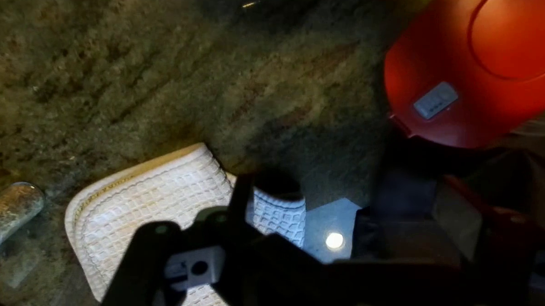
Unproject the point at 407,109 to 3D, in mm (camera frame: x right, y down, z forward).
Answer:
(129, -42, 319)

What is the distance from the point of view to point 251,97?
0.378 metres

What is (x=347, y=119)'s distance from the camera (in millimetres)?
393

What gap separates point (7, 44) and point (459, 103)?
1.468ft

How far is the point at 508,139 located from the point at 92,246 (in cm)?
50.6

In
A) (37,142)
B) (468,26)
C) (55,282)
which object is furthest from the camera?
(55,282)

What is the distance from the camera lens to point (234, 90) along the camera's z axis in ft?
1.229

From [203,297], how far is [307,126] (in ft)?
0.830

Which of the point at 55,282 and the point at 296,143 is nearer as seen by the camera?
the point at 296,143

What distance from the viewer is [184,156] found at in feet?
1.206

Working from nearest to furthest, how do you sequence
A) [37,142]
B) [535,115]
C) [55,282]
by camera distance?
[535,115] → [37,142] → [55,282]

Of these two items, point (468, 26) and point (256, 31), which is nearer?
point (468, 26)

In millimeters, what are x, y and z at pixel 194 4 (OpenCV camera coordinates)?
(-79, -151, 343)

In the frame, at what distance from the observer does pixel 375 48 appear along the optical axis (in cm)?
36.7

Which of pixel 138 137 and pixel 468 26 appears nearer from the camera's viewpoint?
pixel 468 26

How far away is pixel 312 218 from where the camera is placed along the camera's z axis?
437 millimetres

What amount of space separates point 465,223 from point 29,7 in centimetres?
41.4

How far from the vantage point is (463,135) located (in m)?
0.318

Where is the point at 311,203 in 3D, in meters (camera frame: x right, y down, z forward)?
(0.050, 0.065, 0.429)

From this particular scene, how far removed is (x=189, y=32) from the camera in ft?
1.154

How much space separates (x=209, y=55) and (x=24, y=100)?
20.5 cm

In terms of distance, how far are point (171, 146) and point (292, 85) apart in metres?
0.157

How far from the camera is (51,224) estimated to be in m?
0.420
